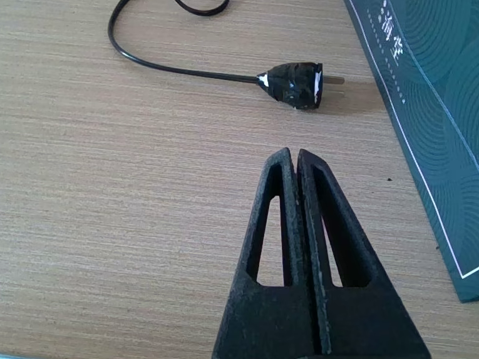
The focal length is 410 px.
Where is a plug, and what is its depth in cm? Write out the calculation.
Pixel: (293, 80)
Endpoints: (300, 62), (300, 109)
Size in pixels = 109 − 62 = 47 px
Actual size ≈ 2.9 cm
Distance = focal length × actual size ÷ size in pixels = 410 × 2.9 ÷ 47 = 25.3 cm
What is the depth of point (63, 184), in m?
0.245
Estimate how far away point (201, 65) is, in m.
0.290
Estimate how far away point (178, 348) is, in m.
0.204
